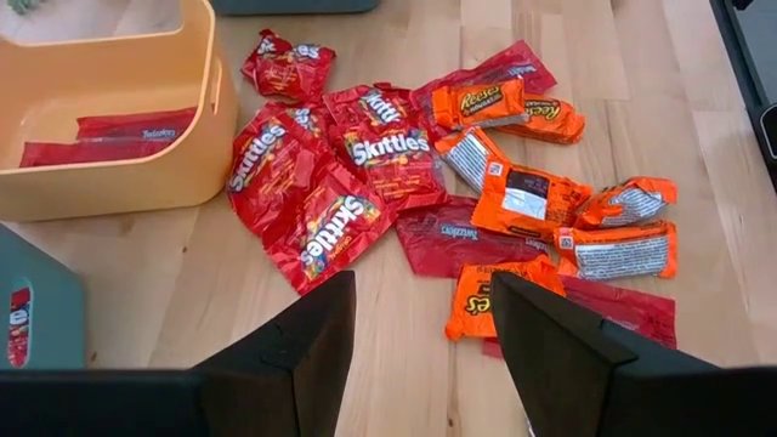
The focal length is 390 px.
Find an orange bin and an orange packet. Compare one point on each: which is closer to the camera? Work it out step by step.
Orange bin: at (160, 72), depth ≈ 31.9 cm
Orange packet: at (633, 250), depth ≈ 24.8 cm
Depths: 24.8 < 31.9
Closer: orange packet
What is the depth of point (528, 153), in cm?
30.2
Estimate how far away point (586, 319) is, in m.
0.074
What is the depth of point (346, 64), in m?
0.347
